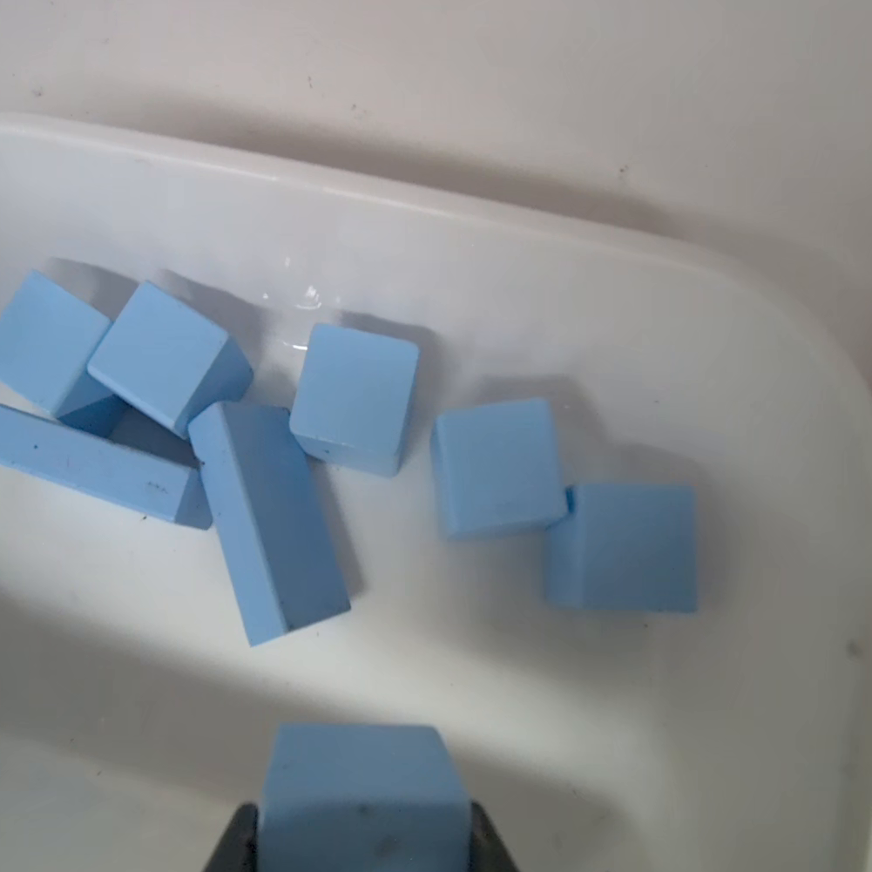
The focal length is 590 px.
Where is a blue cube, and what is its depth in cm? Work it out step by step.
Location: (348, 423)
Endpoints: (298, 387), (409, 411)
Size in the image = sqrt((409 - 298)^2 + (411 - 387)^2) = 114 px
Actual size ≈ 3.0 cm
Distance from the camera = focal length * actual size / size in the image = 590 * 3.0 / 114 = 15.5 cm
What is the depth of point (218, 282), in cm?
16.9
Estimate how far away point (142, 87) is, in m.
0.209
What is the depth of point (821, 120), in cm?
19.3
